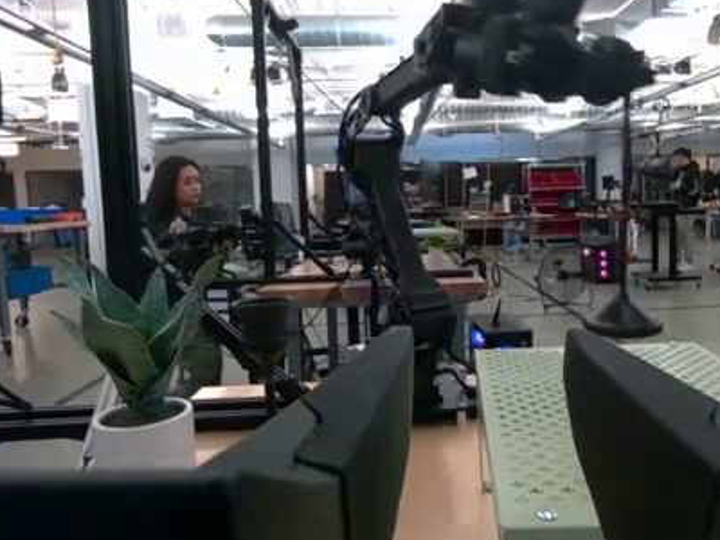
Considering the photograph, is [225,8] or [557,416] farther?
[225,8]

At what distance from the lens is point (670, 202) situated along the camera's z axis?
16.533 ft

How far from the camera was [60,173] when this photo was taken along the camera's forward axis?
529.0 cm

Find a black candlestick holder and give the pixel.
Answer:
(623, 204)

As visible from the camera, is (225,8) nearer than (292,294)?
No

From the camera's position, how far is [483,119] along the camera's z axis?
5222 mm

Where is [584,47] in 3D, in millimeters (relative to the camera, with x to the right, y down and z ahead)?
(187, -186, 463)

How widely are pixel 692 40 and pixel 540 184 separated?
1844 millimetres

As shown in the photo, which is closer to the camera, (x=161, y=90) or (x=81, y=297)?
(x=81, y=297)

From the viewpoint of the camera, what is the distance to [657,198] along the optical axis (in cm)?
515.8

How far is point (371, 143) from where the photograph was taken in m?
0.828

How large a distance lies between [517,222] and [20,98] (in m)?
4.319

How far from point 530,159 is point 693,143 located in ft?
5.284

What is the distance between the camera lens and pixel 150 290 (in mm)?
657

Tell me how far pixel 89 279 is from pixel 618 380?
598mm

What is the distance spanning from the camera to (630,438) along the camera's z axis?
0.073 meters

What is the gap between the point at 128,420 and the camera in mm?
643

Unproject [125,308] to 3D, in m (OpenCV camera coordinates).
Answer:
(-0.222, 0.037, 0.599)
